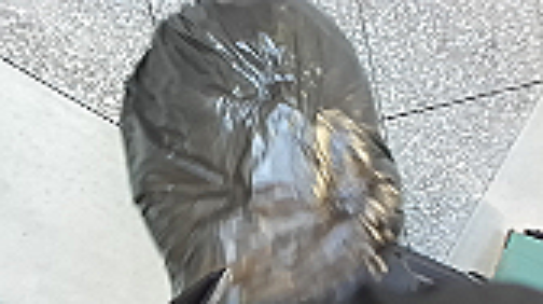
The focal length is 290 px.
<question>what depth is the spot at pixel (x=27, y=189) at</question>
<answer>28.1 in.</answer>
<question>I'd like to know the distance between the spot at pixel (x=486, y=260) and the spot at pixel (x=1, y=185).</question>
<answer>53.6 in.</answer>
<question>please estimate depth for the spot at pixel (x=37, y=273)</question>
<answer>28.4 in.</answer>
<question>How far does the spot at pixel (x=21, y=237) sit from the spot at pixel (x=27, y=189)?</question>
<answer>4.7 in.</answer>
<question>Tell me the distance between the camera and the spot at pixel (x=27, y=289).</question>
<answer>28.3 in.</answer>
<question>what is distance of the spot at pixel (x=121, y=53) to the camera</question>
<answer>29.5 in.</answer>
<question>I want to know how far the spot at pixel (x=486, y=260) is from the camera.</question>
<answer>36.0 in.</answer>
